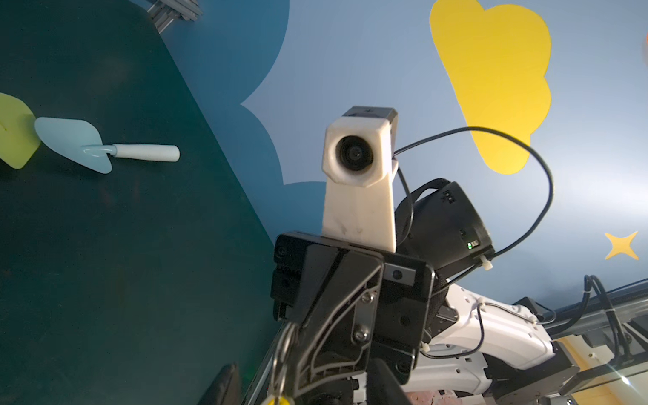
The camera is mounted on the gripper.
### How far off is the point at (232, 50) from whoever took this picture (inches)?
26 in

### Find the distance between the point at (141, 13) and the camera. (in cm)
59 cm

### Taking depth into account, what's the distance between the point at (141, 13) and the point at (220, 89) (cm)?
20 cm

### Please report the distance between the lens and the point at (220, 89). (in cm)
68 cm

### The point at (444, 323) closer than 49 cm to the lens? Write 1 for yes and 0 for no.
1

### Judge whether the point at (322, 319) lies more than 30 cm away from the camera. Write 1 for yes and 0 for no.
0

